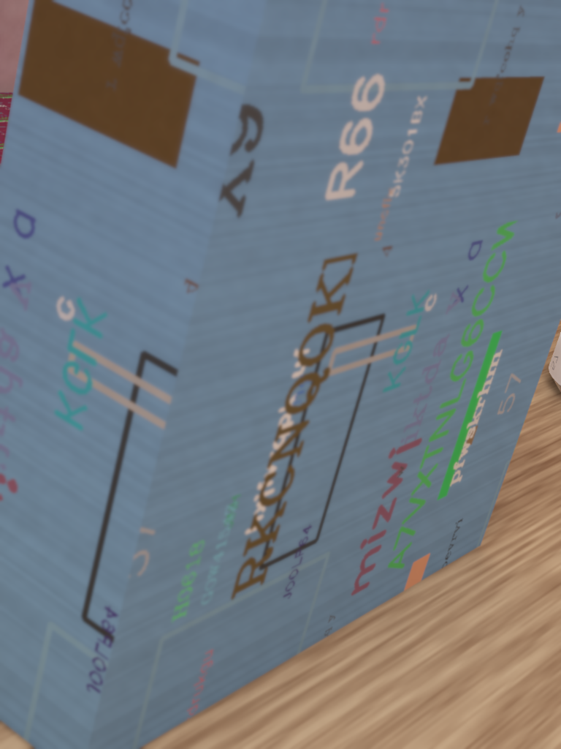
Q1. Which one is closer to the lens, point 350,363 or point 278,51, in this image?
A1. point 278,51

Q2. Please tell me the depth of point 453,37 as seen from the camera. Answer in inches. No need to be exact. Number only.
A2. 11

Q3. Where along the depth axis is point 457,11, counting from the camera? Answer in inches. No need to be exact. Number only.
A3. 11

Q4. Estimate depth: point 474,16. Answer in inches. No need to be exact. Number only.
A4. 12

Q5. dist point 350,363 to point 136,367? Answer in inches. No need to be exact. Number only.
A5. 3

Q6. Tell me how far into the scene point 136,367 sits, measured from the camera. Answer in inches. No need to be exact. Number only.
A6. 11

